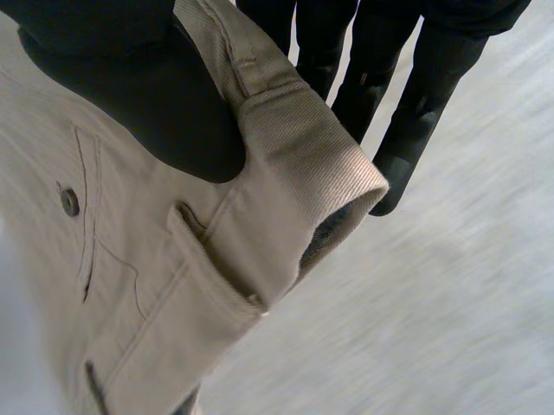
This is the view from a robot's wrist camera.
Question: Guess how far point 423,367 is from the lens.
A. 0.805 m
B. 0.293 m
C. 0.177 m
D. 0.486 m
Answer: D.

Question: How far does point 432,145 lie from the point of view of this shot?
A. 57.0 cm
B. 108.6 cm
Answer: A.

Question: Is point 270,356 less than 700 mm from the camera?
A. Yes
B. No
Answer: A.

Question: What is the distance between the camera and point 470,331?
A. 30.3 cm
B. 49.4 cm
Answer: B.

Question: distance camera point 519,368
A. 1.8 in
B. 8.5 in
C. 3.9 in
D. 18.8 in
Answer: D.

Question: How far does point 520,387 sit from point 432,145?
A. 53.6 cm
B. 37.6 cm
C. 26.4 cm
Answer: B.

